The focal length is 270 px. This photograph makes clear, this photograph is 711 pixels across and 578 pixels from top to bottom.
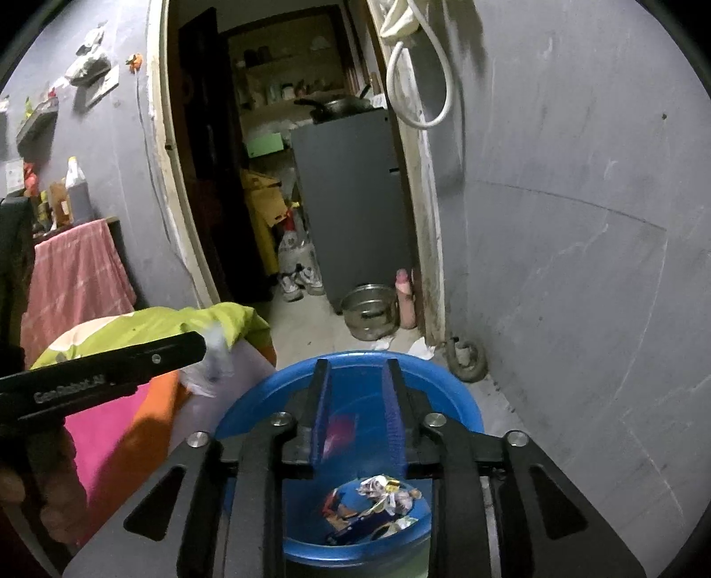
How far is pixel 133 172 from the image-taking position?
0.563 metres

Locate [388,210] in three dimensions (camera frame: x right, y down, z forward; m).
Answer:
(0.147, -0.351, 1.085)

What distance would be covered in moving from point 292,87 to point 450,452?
216.7cm

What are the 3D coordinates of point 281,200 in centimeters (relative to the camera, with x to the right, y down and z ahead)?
(-43.9, -59.5, 158.8)

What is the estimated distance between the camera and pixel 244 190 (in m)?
1.372

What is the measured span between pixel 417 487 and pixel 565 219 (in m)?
0.514

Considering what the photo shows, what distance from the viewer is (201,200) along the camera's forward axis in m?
0.773

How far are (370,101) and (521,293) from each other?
3.774 feet

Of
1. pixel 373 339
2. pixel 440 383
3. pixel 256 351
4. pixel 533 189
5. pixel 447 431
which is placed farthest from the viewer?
pixel 373 339

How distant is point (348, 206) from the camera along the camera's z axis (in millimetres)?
1055

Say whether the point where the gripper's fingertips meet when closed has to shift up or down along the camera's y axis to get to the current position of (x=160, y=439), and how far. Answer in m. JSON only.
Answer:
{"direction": "down", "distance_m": 0.074}

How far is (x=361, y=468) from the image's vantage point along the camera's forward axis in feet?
1.361

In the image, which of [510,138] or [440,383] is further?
[510,138]

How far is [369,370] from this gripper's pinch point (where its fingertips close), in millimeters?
224

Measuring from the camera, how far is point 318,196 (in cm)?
101.9

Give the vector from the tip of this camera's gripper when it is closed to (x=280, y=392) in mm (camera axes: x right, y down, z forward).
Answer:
(-94, 87, 198)

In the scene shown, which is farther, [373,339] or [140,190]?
[373,339]

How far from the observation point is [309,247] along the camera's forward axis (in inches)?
64.81

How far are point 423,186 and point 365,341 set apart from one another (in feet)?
2.012

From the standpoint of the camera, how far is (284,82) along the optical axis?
58.46 inches

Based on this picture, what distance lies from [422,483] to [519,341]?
41.3cm

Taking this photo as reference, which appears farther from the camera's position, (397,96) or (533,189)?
(397,96)

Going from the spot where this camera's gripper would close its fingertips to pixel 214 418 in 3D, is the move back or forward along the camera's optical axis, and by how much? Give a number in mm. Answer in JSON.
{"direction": "forward", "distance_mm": 102}

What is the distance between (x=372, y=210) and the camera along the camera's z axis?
107.6 centimetres

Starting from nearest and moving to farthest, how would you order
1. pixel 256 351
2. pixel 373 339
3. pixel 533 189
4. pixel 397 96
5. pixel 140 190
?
pixel 256 351 < pixel 533 189 < pixel 397 96 < pixel 140 190 < pixel 373 339

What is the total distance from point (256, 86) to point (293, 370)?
2058 millimetres

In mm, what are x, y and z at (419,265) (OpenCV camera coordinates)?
(213, -99, 853)
